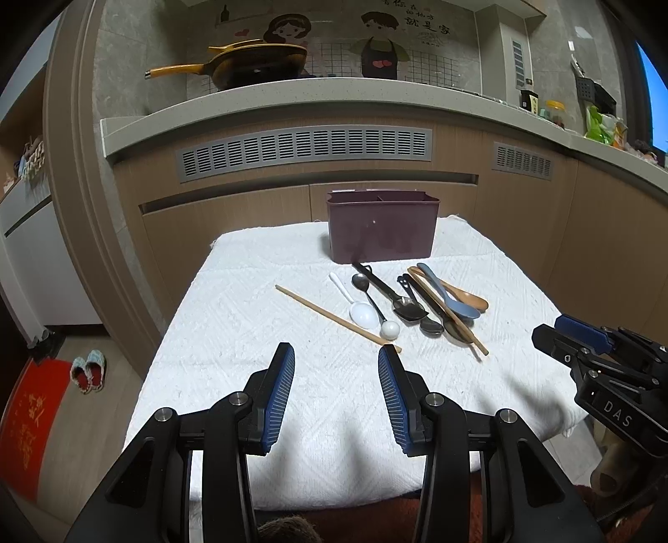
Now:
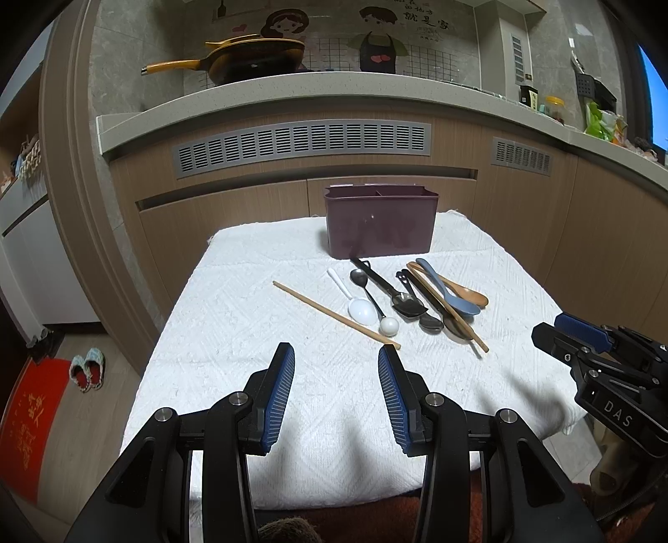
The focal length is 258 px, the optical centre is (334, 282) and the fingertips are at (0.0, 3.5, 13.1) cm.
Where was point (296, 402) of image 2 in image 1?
[298, 404]
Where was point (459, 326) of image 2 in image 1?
[459, 329]
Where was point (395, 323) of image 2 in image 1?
[396, 327]
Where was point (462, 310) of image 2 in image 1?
[462, 314]
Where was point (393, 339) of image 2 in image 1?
[393, 343]
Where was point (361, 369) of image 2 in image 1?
[362, 372]
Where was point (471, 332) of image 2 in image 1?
[471, 335]
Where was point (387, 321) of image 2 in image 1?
[388, 325]
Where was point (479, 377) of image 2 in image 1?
[479, 380]
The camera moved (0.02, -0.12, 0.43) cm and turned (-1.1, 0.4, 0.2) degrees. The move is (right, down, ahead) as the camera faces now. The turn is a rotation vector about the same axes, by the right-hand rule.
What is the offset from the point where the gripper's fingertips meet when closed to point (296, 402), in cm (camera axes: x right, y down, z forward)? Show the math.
In image 1: (298, 404)
Lens distortion: small
With the camera's turn undone = (298, 404) rotated by (1.1, -0.4, -0.2) degrees = (297, 398)
Disparity in y = 398 - 402 = -4 px, too small to triangulate
Estimated depth ≈ 21.8 cm
Right of the camera ≈ -3.6 cm
Down from the camera ≈ 11.1 cm
Offset = (right, down, depth) - fingertips = (-3.6, 11.1, 21.8) - (0.0, 3.5, 13.1) = (-3.6, 7.6, 8.7) cm
Between the fingers? no
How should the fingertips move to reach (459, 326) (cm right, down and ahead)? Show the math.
In image 1: (459, 329)
Lens distortion: too large to triangulate
Estimated depth ≈ 27.8 cm
Right of the camera ≈ 14.7 cm
Down from the camera ≈ 5.2 cm
Offset = (right, down, depth) - fingertips = (14.7, 5.2, 27.8) - (0.0, 3.5, 13.1) = (14.7, 1.7, 14.7) cm
Between the fingers? no
